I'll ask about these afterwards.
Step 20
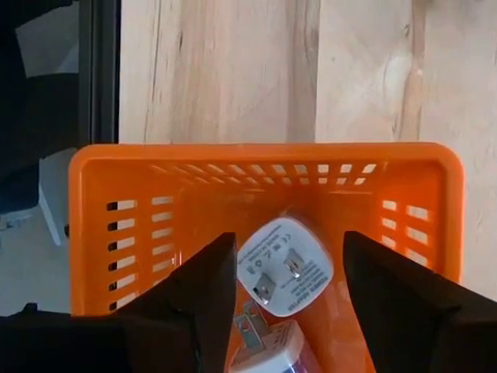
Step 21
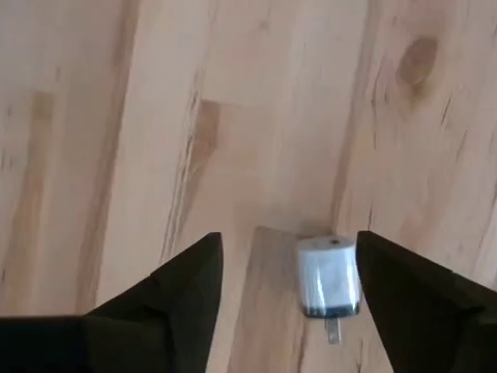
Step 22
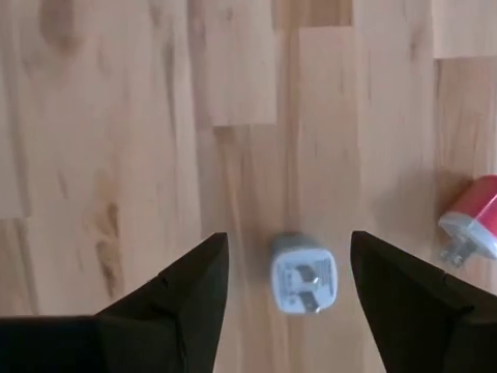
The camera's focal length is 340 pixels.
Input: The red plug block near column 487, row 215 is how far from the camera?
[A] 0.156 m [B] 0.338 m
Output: [A]
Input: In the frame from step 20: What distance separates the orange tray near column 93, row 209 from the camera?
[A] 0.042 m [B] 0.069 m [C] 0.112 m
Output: [C]
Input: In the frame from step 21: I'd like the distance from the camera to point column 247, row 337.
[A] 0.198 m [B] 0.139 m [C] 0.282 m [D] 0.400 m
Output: [A]
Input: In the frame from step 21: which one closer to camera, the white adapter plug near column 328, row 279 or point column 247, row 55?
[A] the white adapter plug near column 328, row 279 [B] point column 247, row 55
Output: [A]
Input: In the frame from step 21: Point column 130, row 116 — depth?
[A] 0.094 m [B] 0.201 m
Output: [B]
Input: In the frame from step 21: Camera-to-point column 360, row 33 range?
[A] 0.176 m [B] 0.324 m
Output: [A]
